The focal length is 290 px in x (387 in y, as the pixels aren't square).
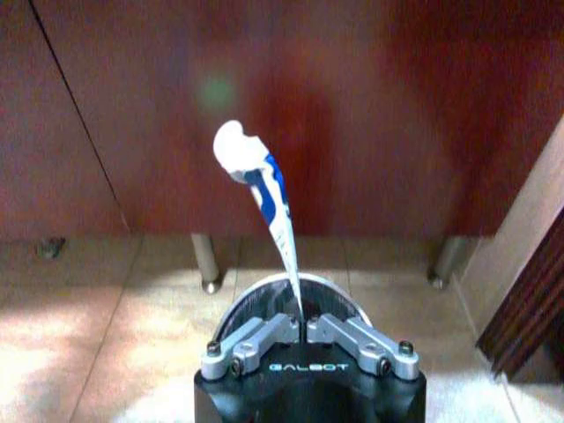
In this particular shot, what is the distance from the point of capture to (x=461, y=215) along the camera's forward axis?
0.555 meters

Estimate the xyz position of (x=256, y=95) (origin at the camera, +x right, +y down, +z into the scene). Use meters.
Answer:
(-0.043, -0.139, 0.439)

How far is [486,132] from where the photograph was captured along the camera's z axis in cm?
46.2

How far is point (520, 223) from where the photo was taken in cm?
52.9

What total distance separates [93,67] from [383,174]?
47.7 centimetres

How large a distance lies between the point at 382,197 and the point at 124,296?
0.645 metres

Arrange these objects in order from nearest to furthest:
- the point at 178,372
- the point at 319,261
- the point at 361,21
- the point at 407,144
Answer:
the point at 361,21, the point at 407,144, the point at 178,372, the point at 319,261

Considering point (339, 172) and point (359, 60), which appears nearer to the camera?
point (359, 60)

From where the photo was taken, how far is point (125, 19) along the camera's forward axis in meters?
0.387

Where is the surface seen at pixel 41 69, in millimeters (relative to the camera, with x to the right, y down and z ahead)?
(-361, -165, 426)

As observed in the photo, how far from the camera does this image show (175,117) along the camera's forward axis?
459 millimetres

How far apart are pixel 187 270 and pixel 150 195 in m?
0.268

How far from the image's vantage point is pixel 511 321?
548 millimetres

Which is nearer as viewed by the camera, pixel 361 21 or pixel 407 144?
pixel 361 21

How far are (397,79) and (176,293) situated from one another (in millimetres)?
616

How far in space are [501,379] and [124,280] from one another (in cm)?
89.9

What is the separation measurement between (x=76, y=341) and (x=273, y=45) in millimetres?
666

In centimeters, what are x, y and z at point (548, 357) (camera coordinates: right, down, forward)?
(50.0, 20.0, 53.9)

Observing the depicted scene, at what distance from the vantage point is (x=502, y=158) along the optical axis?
486 millimetres

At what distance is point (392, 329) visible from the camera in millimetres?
670

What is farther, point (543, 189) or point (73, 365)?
point (73, 365)

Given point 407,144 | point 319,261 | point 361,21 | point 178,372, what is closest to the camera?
point 361,21

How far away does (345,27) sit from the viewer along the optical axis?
0.387 meters
